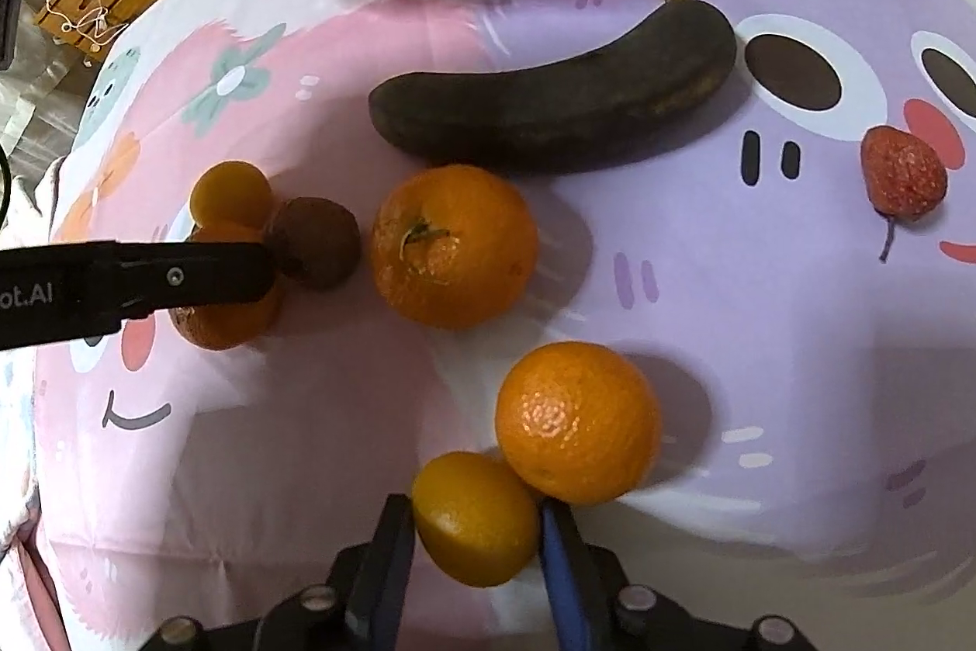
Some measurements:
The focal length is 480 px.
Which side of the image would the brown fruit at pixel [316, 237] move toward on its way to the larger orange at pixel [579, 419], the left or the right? Right.
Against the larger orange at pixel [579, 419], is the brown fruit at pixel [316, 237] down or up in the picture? Up.
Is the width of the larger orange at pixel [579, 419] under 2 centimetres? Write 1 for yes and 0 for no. 0
